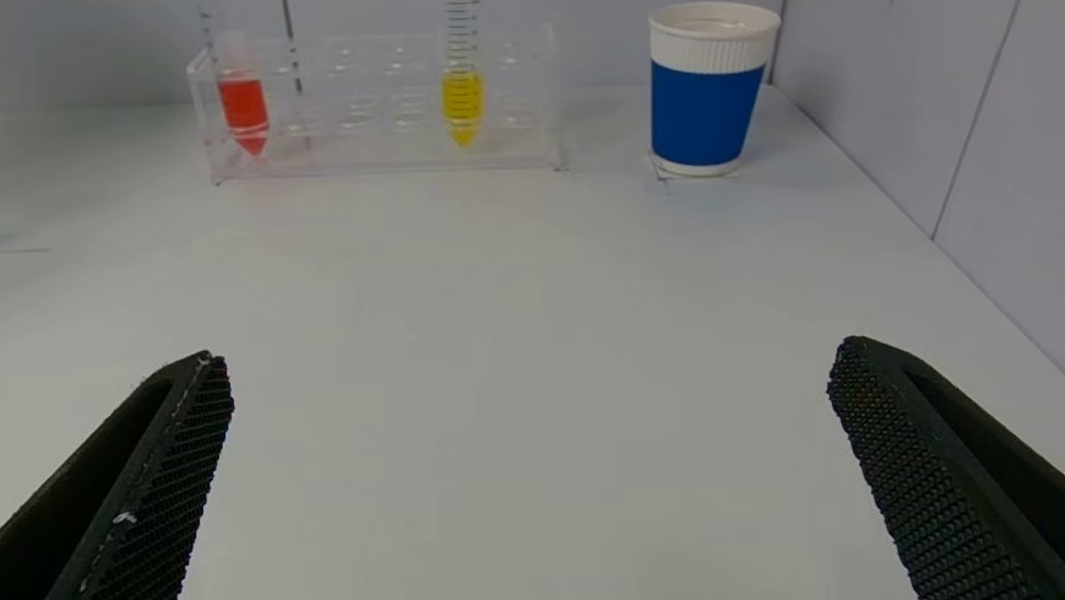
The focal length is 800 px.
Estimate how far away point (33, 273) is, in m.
0.449
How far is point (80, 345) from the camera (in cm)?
38.8
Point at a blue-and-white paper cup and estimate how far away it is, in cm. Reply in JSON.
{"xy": [711, 38], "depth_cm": 45.4}
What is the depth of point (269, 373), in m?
0.364
